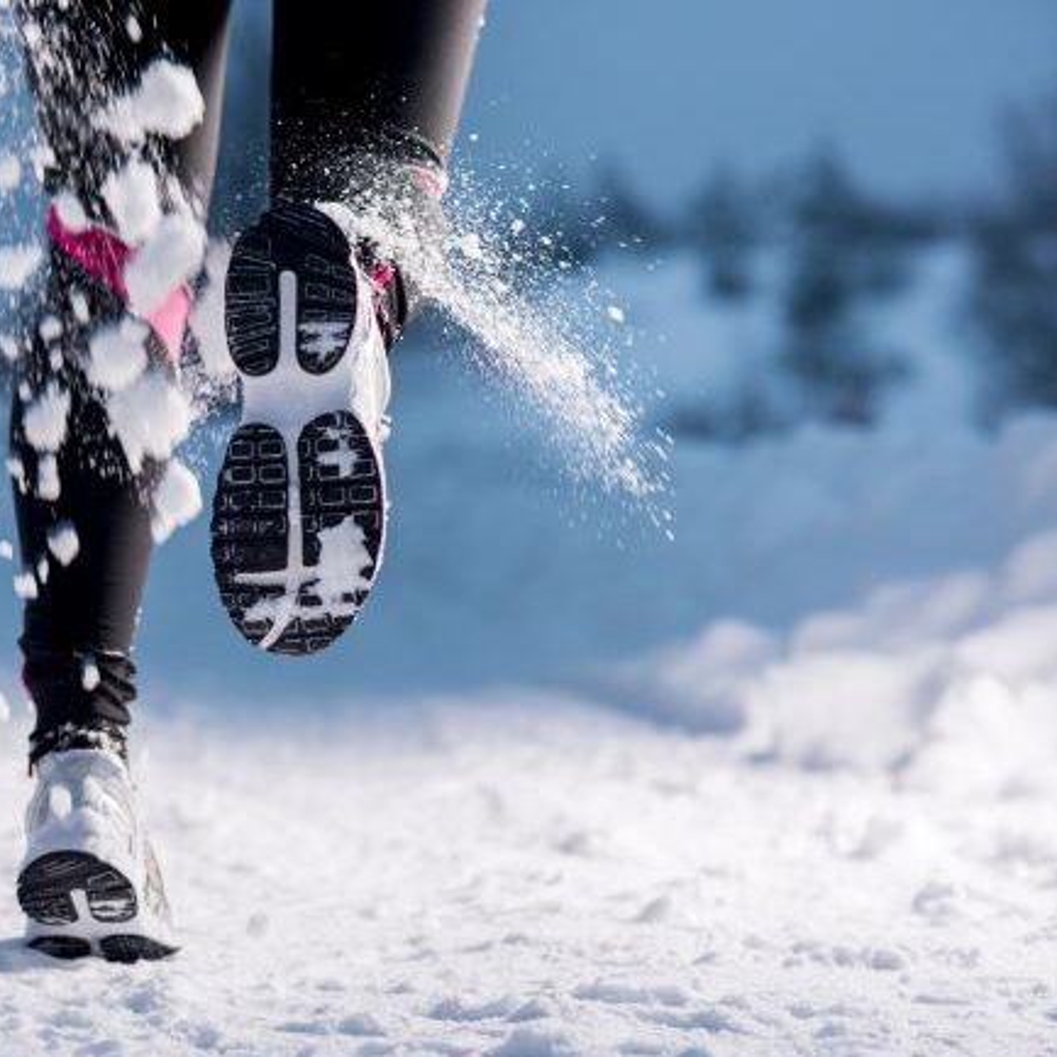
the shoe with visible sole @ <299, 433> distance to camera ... 1.6 metres
